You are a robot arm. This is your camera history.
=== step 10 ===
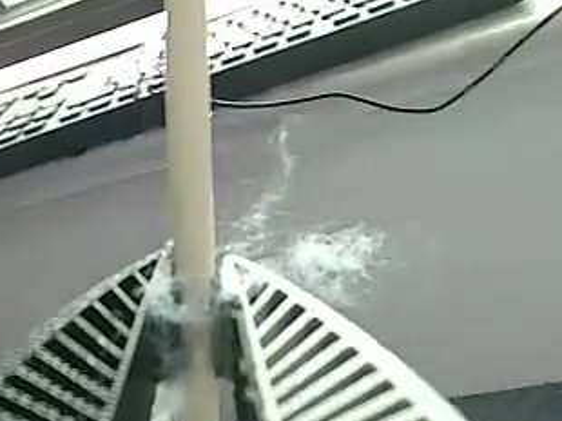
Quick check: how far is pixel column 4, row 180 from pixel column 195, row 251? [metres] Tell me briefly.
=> I get 0.452 m.
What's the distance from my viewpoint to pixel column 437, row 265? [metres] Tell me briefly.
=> Roughly 0.578 m from the viewpoint.
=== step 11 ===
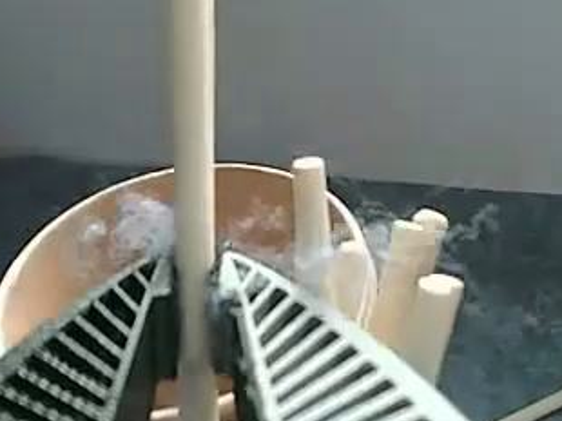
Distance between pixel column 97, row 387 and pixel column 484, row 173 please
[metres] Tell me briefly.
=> Around 0.417 m, point to point.
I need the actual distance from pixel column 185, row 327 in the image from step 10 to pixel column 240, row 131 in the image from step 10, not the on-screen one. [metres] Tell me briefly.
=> About 0.414 m apart.
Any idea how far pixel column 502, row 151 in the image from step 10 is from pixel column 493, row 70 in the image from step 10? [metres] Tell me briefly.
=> approx 0.064 m
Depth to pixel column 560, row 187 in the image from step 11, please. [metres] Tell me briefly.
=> About 0.486 m from the camera.
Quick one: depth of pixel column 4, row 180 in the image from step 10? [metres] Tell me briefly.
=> Close to 0.545 m.
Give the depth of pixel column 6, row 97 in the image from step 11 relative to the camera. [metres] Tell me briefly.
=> Close to 0.563 m.
